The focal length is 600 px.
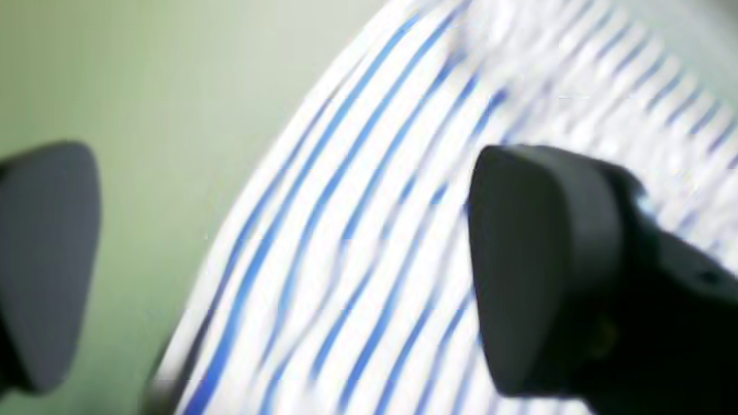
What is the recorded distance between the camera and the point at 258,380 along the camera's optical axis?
21.4cm

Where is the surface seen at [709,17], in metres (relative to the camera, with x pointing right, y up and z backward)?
(0.272, 0.154, -0.524)

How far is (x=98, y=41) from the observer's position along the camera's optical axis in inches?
9.15

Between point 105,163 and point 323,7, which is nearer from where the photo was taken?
point 105,163

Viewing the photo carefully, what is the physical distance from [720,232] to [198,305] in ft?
1.21

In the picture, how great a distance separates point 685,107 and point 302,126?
12.93 inches

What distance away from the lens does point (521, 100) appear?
0.37 meters

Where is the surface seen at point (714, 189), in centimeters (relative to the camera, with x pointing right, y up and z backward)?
(23.6, 1.2, -44.8)

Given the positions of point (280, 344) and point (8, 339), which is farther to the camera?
point (280, 344)

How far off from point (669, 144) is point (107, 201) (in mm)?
379

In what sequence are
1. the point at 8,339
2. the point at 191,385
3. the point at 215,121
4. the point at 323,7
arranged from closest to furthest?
the point at 8,339 < the point at 191,385 < the point at 215,121 < the point at 323,7

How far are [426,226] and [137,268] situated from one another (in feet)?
0.45

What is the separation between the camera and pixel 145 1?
252mm

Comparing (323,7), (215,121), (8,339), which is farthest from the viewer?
(323,7)

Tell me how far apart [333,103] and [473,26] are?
0.13 m

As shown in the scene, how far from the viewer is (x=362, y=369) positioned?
24.0cm

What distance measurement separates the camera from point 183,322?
0.21 m

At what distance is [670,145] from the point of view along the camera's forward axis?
0.44 meters

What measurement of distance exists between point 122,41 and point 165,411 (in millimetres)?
150

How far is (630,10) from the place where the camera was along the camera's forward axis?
0.48m

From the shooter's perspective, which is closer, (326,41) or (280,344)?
(280,344)

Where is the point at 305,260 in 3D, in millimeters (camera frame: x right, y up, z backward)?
(-27, -22, -245)

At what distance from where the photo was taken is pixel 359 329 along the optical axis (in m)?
0.25
